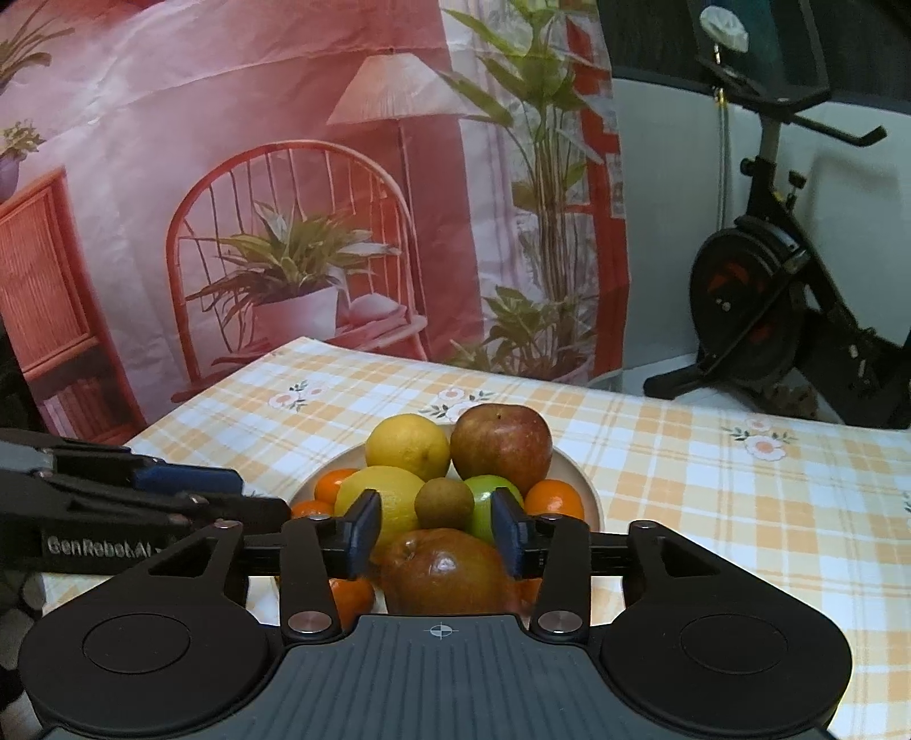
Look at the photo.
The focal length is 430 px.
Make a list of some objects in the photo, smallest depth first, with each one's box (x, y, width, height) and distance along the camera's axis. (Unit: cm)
1. orange fruit: [330, 577, 45, 54]; 19.0 cm
2. brown kiwi: [415, 478, 59, 51]; 20.2 cm
3. yellow lemon: [335, 466, 89, 96]; 22.1 cm
4. green apple: [464, 475, 59, 70]; 22.3 cm
5. orange fruit: [524, 479, 60, 41]; 23.0 cm
6. orange fruit: [291, 500, 43, 18]; 24.3 cm
7. red apple: [450, 404, 103, 94]; 24.6 cm
8. orange fruit: [314, 468, 43, 38]; 26.3 cm
9. yellow lemon: [365, 414, 85, 67]; 26.4 cm
10. round plate: [290, 424, 312, 108]; 26.5 cm

